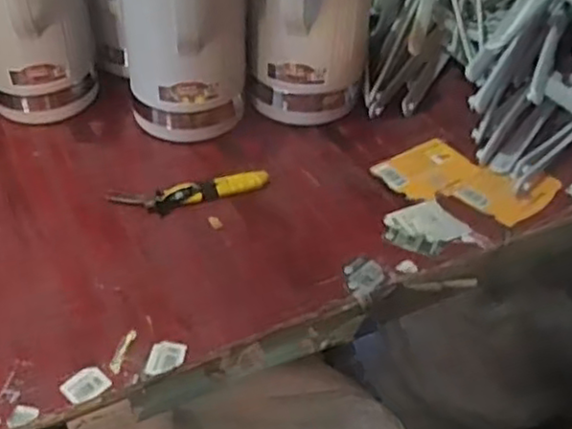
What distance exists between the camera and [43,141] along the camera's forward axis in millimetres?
747

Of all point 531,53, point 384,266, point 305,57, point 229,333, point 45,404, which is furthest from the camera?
point 531,53

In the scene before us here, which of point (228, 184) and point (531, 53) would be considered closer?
point (228, 184)

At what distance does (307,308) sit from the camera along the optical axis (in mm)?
603

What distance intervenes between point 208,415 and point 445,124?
0.431 m

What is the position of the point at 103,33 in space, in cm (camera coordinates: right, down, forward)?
(-22.6, -22.7, 80.7)

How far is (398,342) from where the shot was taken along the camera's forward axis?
1.098m

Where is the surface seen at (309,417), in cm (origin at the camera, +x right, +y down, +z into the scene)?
(2.4, 22.5, 76.6)

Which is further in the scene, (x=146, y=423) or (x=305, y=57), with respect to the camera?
(x=305, y=57)

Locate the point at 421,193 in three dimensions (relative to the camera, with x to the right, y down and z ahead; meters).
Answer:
(0.137, -0.022, 0.724)

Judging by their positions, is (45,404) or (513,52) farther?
(513,52)

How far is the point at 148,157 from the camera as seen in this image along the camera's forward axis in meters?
0.735

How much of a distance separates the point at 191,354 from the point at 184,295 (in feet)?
0.202

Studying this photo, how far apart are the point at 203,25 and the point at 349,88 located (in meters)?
0.222

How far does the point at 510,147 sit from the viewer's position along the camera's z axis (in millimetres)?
774

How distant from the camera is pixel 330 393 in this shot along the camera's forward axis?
770 mm

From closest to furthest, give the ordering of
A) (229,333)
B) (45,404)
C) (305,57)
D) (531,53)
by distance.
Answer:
(45,404) < (229,333) < (305,57) < (531,53)

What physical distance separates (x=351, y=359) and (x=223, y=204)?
546 millimetres

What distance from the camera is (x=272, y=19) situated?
2.312 feet

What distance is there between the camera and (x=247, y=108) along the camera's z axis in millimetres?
796

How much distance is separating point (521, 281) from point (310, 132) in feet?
1.632

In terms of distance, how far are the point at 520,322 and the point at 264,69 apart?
592 mm

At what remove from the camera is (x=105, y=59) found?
2.803 ft
